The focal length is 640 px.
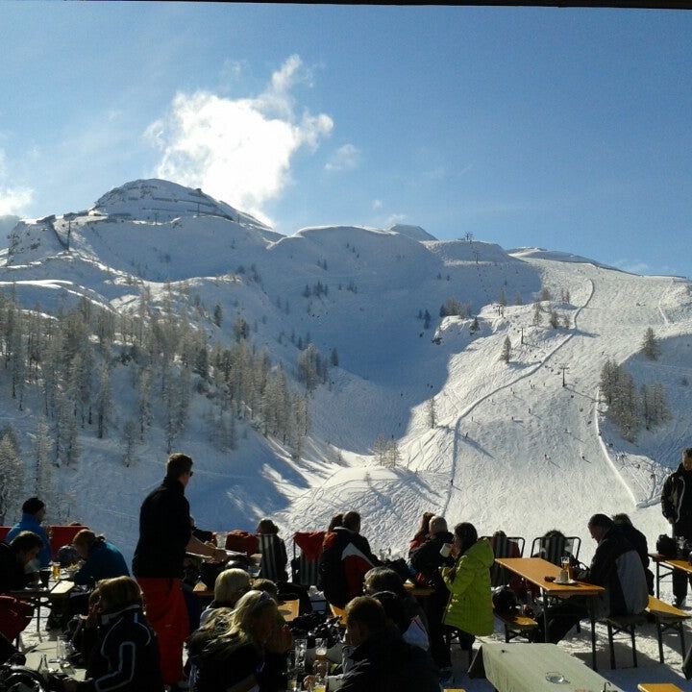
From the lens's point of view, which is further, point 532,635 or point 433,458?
point 433,458

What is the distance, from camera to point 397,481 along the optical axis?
61906 millimetres

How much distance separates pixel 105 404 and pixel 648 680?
69053mm

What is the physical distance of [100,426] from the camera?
69.2 m

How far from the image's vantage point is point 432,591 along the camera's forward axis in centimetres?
900

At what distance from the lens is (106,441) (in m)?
68.4

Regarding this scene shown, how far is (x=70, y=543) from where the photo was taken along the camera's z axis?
13.4 metres

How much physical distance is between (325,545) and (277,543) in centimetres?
358

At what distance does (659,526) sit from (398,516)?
20.3m

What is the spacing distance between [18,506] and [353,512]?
4935cm

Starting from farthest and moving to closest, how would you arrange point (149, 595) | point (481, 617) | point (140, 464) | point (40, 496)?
point (140, 464)
point (40, 496)
point (481, 617)
point (149, 595)

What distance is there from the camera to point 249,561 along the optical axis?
11.0 m

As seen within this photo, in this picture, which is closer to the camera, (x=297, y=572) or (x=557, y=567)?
(x=557, y=567)

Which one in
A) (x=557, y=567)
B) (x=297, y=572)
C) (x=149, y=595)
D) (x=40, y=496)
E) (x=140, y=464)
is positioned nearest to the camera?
(x=149, y=595)

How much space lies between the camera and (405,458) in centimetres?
7712

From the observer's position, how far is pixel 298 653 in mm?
6629

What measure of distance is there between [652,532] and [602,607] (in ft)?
143

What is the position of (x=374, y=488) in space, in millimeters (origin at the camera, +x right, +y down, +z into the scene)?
(2658, 13380, 59688)

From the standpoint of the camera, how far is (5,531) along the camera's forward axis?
1308 centimetres

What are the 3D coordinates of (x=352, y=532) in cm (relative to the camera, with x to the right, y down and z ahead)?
(9, 257, 875)

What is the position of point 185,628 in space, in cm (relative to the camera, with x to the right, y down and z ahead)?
(-179, 316, 714)

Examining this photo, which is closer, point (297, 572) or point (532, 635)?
point (532, 635)

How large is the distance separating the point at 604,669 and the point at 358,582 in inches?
143
